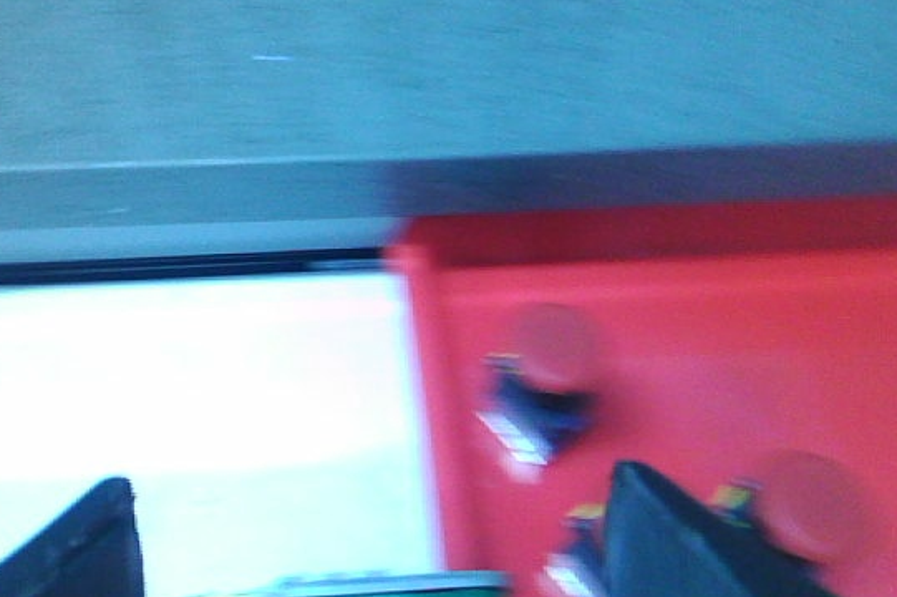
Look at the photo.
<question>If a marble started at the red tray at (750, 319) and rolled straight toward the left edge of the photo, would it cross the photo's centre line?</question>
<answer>yes</answer>
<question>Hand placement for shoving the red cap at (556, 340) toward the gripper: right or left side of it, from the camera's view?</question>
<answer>right</answer>
